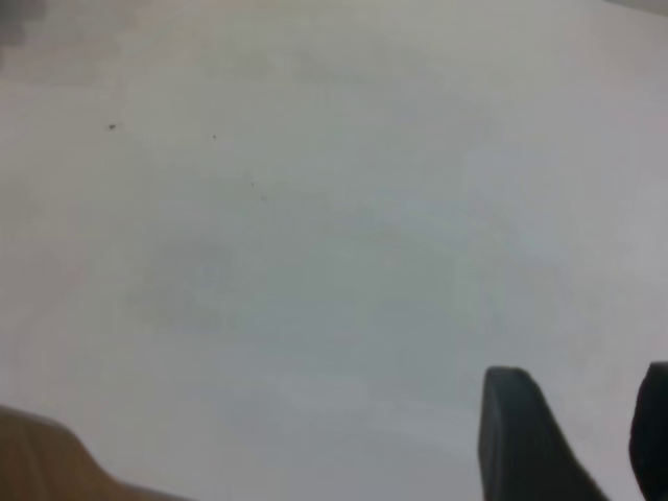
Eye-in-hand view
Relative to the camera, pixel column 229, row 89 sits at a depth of 575 mm.
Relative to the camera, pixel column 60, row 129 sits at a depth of 537 mm.
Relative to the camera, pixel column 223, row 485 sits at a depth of 405 mm.
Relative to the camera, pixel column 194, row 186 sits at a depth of 519 mm.
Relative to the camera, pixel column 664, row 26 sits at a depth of 668 mm.
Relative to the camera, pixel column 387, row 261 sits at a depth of 497 mm.
